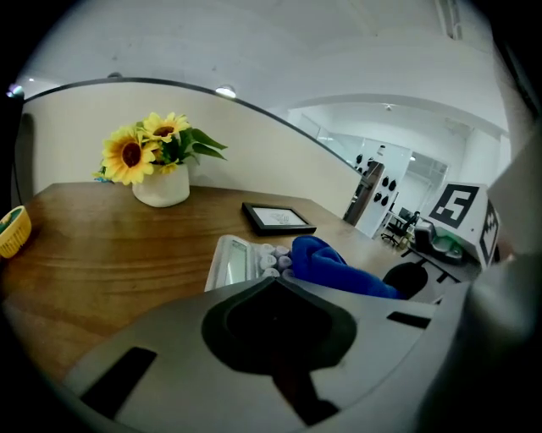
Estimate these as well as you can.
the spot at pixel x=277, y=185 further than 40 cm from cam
Yes

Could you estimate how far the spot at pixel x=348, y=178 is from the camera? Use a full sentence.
The camera sees the spot at pixel x=348, y=178 at a depth of 78.1 cm.

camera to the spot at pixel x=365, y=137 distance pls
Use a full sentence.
From the viewpoint of this photo, the spot at pixel x=365, y=137 is 270.9 cm away.

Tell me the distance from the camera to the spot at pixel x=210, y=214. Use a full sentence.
The estimated depth of the spot at pixel x=210, y=214 from the camera is 23.6 cm.

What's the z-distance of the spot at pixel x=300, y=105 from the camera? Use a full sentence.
The z-distance from the camera to the spot at pixel x=300, y=105 is 222.6 cm.

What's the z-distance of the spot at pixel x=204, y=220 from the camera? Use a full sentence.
The spot at pixel x=204, y=220 appears at a camera distance of 21.4 cm.

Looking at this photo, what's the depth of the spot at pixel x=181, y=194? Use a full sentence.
From the lens, the spot at pixel x=181, y=194 is about 22.8 cm away.

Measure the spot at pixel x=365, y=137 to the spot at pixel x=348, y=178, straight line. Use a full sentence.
The Euclidean distance from the spot at pixel x=365, y=137 to the spot at pixel x=348, y=178 measures 333.8 cm.

